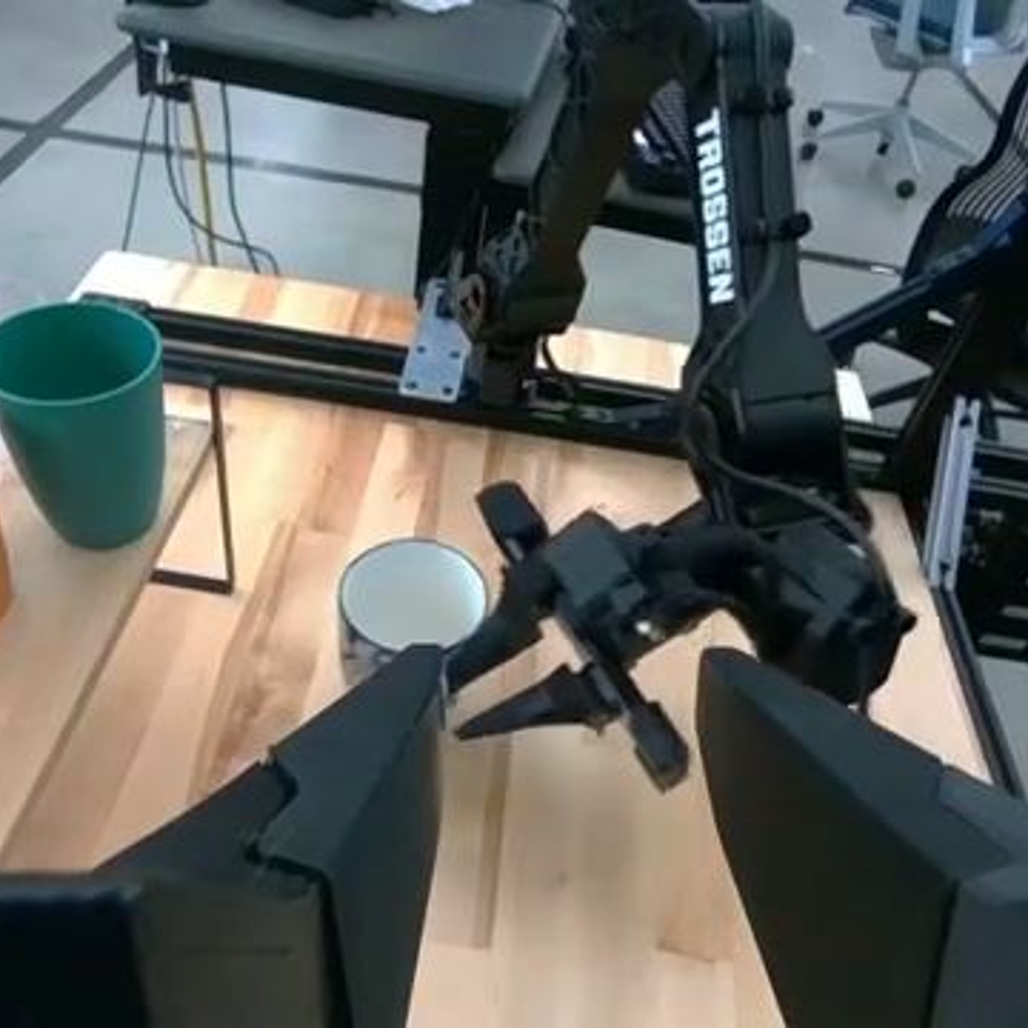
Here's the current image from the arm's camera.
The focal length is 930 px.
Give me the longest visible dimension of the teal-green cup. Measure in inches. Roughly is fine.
It measures roughly 5 inches.
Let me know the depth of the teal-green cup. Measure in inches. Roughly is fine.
It's about 18 inches away.
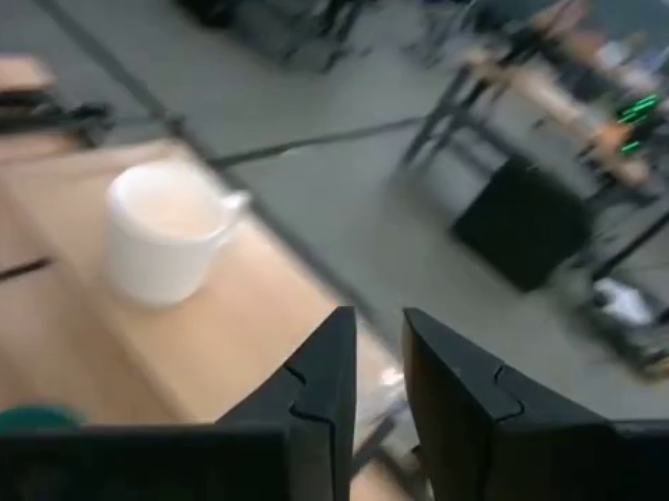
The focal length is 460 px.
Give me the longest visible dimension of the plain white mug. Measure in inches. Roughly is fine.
It measures roughly 5 inches.
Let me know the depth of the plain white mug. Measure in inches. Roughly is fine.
It's about 14 inches away.
